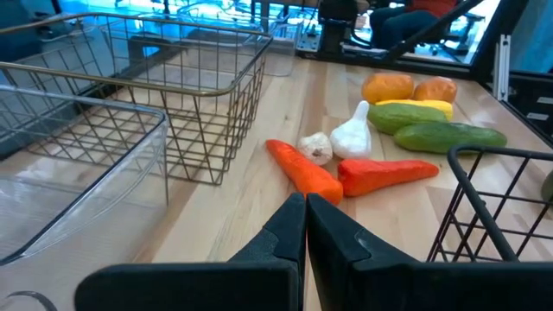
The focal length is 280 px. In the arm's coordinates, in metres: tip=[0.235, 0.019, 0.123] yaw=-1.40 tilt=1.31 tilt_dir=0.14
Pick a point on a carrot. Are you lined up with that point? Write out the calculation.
Carrot: pixel (301, 169)
Where the gripper would land if lowered vertically: below the image
Offset right in the image ≈ 0.024 m
Offset up in the image ≈ 0.161 m
Image right, in the arm's axes = (cos(yaw), sin(yaw)) = (cos(-1.40), sin(-1.40)) = (0.170, -0.985)
Image up, in the arm's axes = (-sin(yaw), cos(yaw)) = (0.985, 0.170)
Move = offset right × image right + offset up × image up = 0.024 × (0.170, -0.985) + 0.161 × (0.985, 0.170) = (0.163, 0.004) m
New position = tip + move = (0.235, 0.019) + (0.163, 0.004) = (0.398, 0.023) m
Distance to move = √(0.163² + 0.004²) = 0.163 m
Lined up (within 0.02 m)? 0.163 ≥ 0.02, so no
